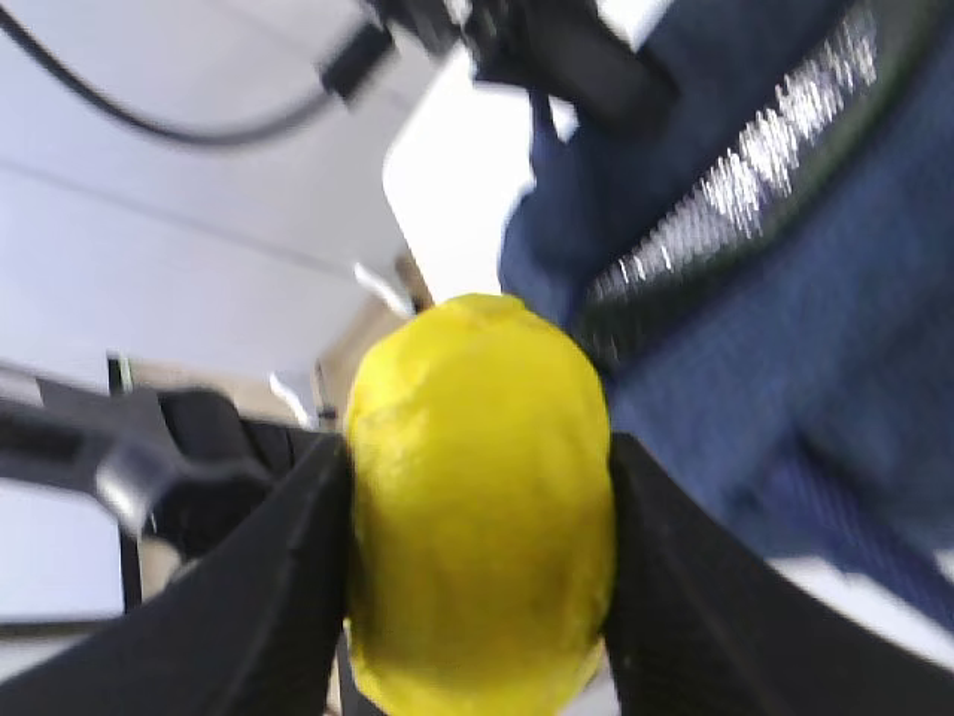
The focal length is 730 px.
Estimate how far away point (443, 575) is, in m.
0.098
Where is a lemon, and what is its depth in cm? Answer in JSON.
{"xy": [485, 548], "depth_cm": 9.8}
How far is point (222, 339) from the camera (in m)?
1.728
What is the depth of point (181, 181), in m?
1.382
